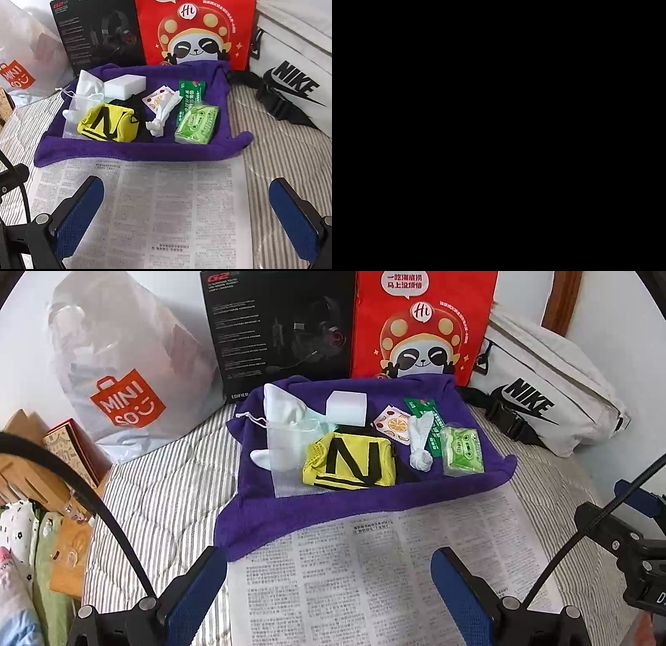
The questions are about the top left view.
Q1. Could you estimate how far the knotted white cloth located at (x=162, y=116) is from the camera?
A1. 33.3 centimetres.

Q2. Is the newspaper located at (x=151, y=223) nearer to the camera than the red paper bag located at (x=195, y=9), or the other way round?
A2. The newspaper.

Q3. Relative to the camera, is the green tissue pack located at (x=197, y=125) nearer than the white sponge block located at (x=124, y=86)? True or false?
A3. True.

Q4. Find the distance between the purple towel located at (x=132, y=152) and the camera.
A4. 29.6 centimetres.

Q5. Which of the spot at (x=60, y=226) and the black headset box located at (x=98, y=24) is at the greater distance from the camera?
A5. The black headset box located at (x=98, y=24).

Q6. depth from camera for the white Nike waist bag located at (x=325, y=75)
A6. 22.8 centimetres.

